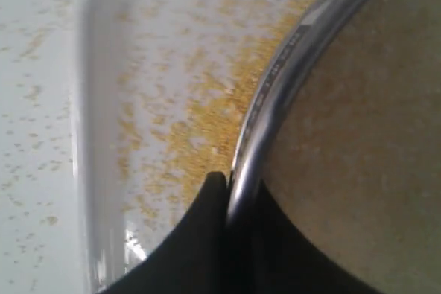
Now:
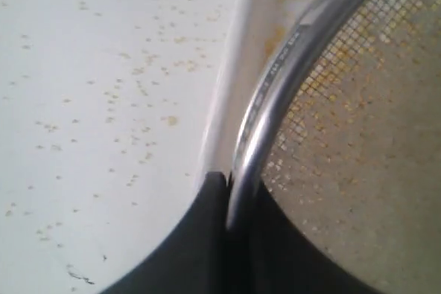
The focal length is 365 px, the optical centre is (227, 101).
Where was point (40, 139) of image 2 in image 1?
out of view
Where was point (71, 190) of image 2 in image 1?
out of view
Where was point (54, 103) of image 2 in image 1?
out of view
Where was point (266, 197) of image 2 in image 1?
on the gripper
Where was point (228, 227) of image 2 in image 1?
on the gripper
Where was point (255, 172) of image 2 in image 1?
moved
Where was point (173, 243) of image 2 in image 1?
on the gripper
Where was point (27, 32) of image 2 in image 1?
out of view
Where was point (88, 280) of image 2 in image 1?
out of view
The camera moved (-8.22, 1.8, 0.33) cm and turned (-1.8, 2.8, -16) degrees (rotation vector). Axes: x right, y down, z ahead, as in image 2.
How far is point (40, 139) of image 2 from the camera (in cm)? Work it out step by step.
In image 1: out of view, so can't triangulate
Depth by eye ≈ 17.9 cm
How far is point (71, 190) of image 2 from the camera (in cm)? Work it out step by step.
In image 1: out of view, so can't triangulate
Depth by eye ≈ 18.4 cm
